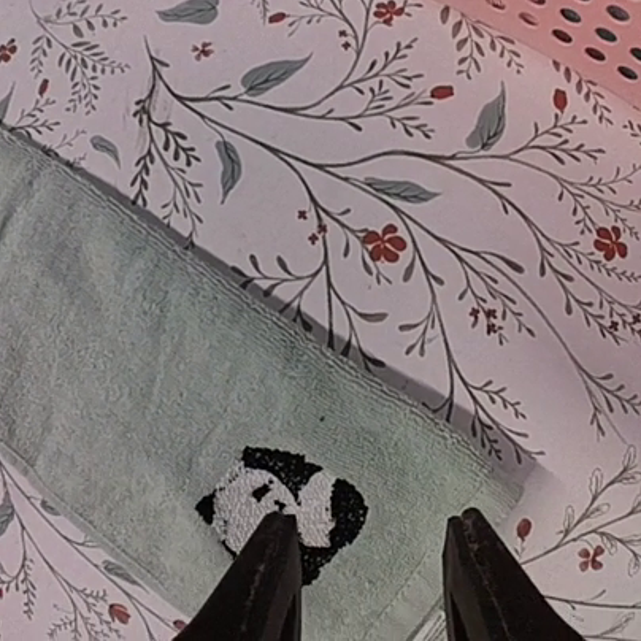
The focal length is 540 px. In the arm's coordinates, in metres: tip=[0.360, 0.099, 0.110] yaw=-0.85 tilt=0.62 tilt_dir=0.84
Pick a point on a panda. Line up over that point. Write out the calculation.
Panda: pixel (268, 481)
Where the gripper would land: (394, 444)
Offset right in the image ~ -0.049 m
Offset up in the image ~ -0.016 m
Image right, in the arm's axes = (cos(yaw), sin(yaw)) = (cos(-0.85), sin(-0.85)) = (0.660, -0.751)
Image up, in the arm's axes = (-sin(yaw), cos(yaw)) = (0.751, 0.660)
Move = offset right * image right + offset up * image up = -0.049 * (0.660, -0.751) + (-0.016) * (0.751, 0.660) = (-0.044, 0.026) m
Target = tip + move = (0.360, 0.099) + (-0.044, 0.026) = (0.316, 0.125) m
Distance to move = sqrt((-0.044)**2 + 0.026**2) = 0.051 m
Lined up before moving (within 0.02 m)? 0.051 >= 0.02, so no
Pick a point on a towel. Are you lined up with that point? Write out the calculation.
Towel: pixel (168, 411)
Where the gripper would land: (394, 444)
Offset right in the image ~ -0.091 m
Offset up in the image ~ 0.010 m
Image right, in the arm's axes = (cos(yaw), sin(yaw)) = (cos(-0.85), sin(-0.85)) = (0.660, -0.751)
Image up, in the arm's axes = (-sin(yaw), cos(yaw)) = (0.751, 0.660)
Move = offset right * image right + offset up * image up = -0.091 * (0.660, -0.751) + 0.010 * (0.751, 0.660) = (-0.053, 0.075) m
Target = tip + move = (0.360, 0.099) + (-0.053, 0.075) = (0.307, 0.174) m
Distance to move = sqrt((-0.053)**2 + 0.075**2) = 0.092 m
Lined up (within 0.02 m)? 0.092 >= 0.02, so no
